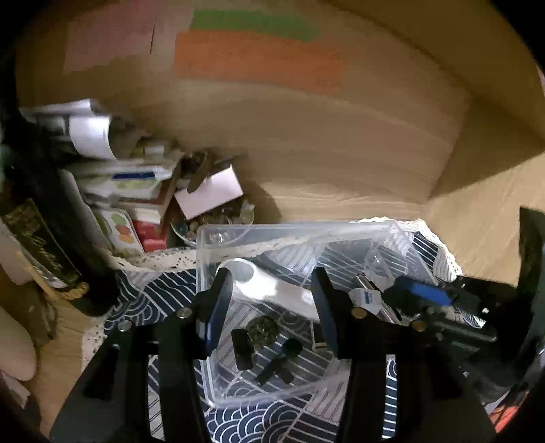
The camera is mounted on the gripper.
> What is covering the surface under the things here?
A dark blue and white patterned cloth.
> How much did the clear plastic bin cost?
The photo can't tell me that.
> What's the z-distance of the wooden wall near (324, 143) from the camera?
~27.7 cm.
> How much distance separates the camera from the blue patterned cloth near (164, 293)?
~19.5 cm.
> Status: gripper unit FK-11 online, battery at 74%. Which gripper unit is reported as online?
FK-11
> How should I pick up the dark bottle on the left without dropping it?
Grip it firmly around the body and keep it upright as you lift.
